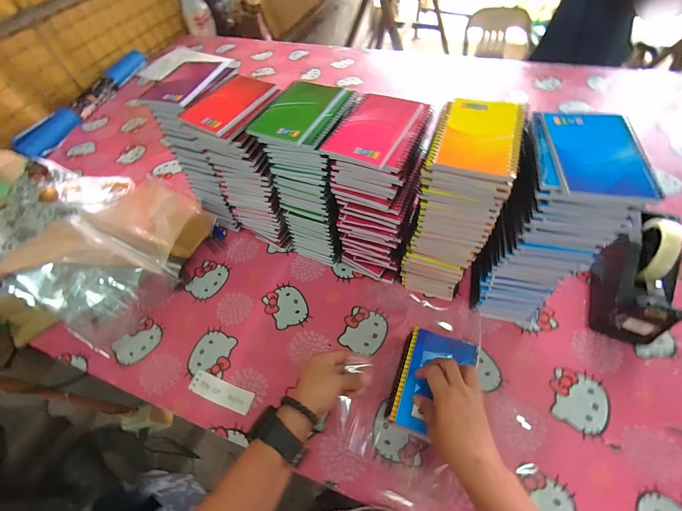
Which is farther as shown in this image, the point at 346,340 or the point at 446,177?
the point at 346,340

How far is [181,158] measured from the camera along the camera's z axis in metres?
0.548

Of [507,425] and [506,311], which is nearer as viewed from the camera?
[507,425]

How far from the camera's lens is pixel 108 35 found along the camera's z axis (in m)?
1.037

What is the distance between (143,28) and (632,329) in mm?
1725

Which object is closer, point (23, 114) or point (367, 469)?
point (367, 469)

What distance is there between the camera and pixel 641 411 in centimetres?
42.5

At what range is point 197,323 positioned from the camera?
54.1 centimetres

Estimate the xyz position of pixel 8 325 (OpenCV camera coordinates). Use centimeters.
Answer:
(-57.8, 12.1, 52.7)

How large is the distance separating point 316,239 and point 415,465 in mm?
368

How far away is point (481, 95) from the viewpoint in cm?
87.6

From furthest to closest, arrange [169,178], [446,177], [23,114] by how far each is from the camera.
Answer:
[23,114] > [169,178] > [446,177]

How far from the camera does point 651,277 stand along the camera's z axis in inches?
17.12

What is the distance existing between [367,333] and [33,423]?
150.1 centimetres

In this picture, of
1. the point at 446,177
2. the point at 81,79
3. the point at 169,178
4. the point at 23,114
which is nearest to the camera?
the point at 446,177

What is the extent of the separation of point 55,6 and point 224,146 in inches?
42.95

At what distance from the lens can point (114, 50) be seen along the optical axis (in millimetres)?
1072

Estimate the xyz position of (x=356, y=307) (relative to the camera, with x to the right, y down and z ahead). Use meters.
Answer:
(0.028, 0.093, 0.539)

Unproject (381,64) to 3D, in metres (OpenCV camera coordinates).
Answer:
(0.139, -0.654, 1.039)

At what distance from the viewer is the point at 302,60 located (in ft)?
3.499

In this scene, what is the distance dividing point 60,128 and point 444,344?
4.023ft

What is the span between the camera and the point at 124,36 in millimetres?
1099

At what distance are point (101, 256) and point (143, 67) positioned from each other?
92.4cm
